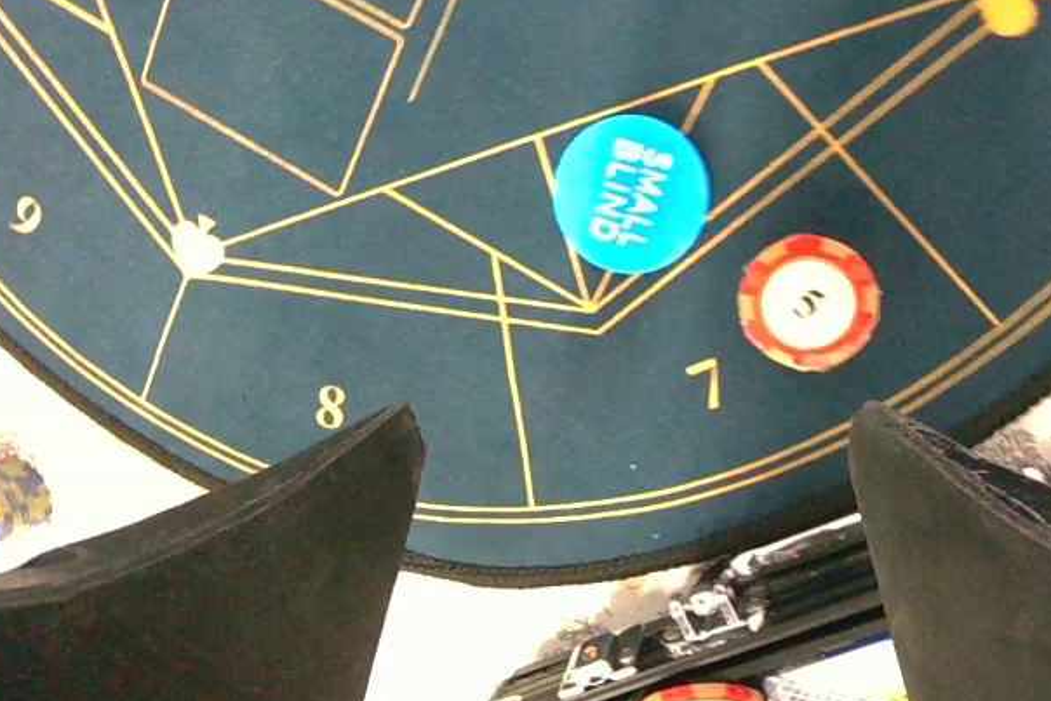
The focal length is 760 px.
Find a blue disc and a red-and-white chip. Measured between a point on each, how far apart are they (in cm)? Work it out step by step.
Blue disc: pixel (632, 197), depth ~ 24.0 cm
Red-and-white chip: pixel (806, 291), depth ~ 22.3 cm
Difference across the image ~ 6.0 cm
Depth difference = 24.0 - 22.3 = 1.7 cm
Total distance = sqrt(difference across the image**2 + depth difference**2) = sqrt(6.0**2 + 1.7**2) = 6.2 cm
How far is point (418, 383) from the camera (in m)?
0.275
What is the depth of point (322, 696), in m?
0.104
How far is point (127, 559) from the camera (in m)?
0.074
